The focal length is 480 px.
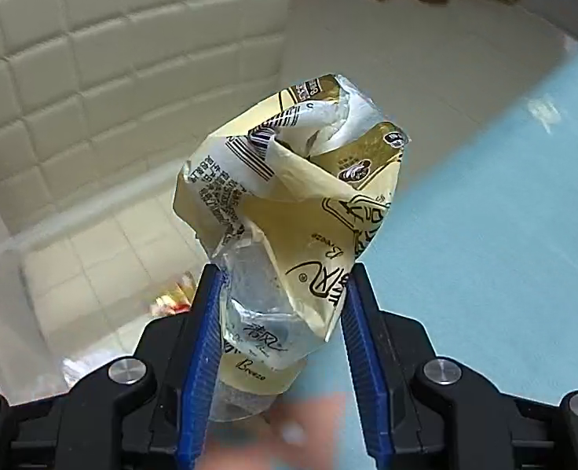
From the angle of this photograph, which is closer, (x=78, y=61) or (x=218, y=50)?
(x=78, y=61)

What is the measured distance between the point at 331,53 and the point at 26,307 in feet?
4.807

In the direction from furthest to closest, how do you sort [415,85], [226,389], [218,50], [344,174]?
[415,85]
[218,50]
[226,389]
[344,174]

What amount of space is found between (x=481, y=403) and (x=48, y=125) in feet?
1.520

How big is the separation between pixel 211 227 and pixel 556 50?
2317 mm

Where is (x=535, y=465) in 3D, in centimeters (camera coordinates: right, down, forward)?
(4.1, 4.1, 6.8)

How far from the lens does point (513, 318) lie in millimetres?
191

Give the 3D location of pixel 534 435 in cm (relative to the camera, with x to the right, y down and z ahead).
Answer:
(4.1, 3.5, 7.0)

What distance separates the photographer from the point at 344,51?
1.650 meters

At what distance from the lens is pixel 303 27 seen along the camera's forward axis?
1.728m

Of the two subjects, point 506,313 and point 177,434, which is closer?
point 177,434

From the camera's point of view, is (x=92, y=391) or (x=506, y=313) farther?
(x=506, y=313)

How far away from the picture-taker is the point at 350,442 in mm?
156

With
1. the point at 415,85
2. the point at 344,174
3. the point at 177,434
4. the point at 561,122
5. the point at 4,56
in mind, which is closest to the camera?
the point at 177,434

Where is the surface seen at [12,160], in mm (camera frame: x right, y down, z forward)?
(-274, -66, 420)

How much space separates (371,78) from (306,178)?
5.143 ft

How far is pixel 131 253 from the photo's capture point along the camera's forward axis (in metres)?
0.528

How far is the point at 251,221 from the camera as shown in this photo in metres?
0.108

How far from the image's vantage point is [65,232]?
0.374m

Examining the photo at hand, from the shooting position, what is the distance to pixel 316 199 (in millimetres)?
103

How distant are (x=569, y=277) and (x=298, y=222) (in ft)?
0.552

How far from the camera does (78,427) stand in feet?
0.215

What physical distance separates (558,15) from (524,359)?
2701 mm
